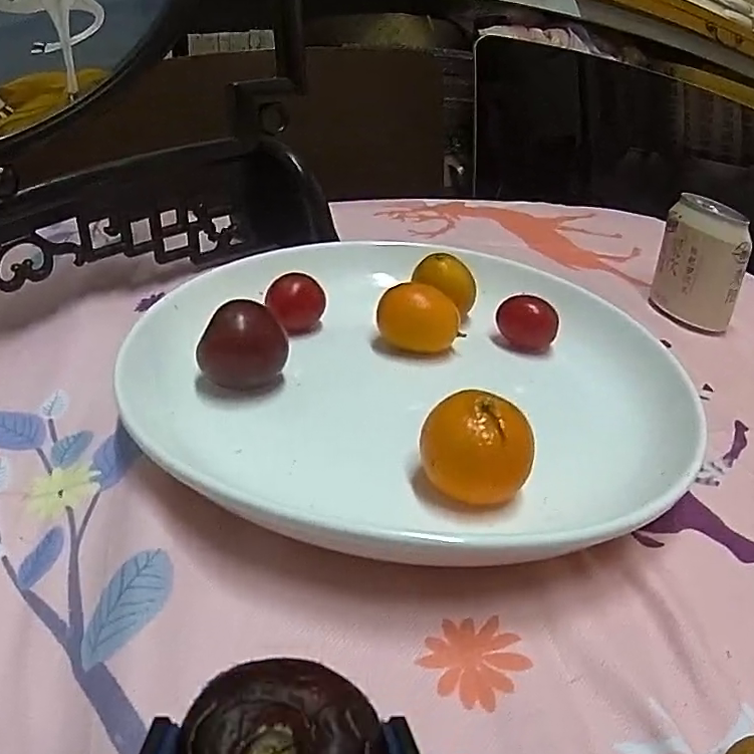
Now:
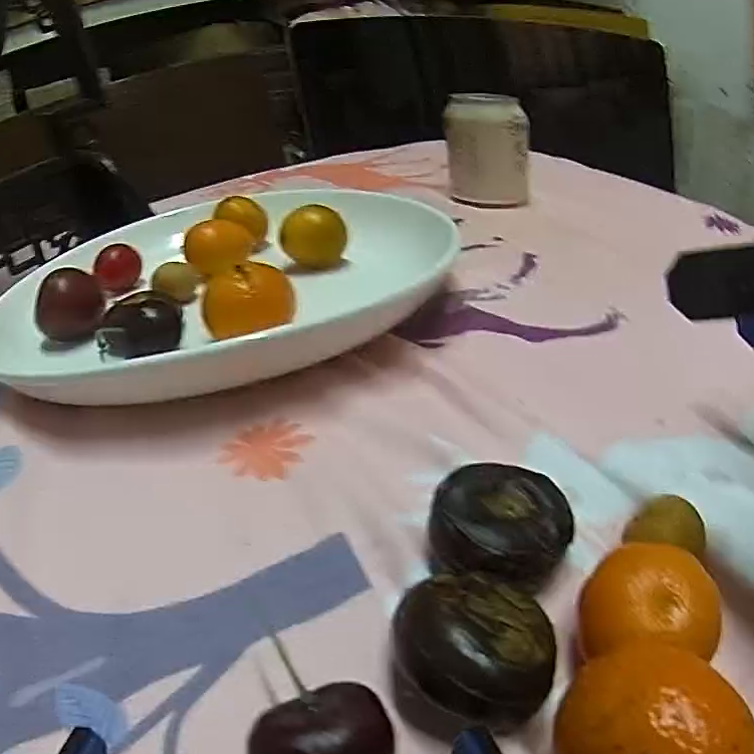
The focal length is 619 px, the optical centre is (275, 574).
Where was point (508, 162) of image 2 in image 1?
[722, 287]
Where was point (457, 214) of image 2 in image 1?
[660, 331]
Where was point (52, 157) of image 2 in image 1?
[229, 135]
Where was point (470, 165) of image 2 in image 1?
[682, 277]
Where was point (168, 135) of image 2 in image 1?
[329, 116]
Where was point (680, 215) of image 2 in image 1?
out of view
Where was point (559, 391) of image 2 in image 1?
out of view
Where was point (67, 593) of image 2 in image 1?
out of view
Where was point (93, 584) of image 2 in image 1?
out of view
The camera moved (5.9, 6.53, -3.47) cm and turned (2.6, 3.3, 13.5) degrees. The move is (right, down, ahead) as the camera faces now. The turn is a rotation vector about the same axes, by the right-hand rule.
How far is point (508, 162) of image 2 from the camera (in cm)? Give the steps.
Same point in image 1: (722, 287)
Lens distortion: too large to triangulate
Depth ≈ 36.2 cm
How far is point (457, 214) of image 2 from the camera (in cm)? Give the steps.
Same point in image 1: (660, 331)
Lens distortion: too large to triangulate
Depth ≈ 38.0 cm
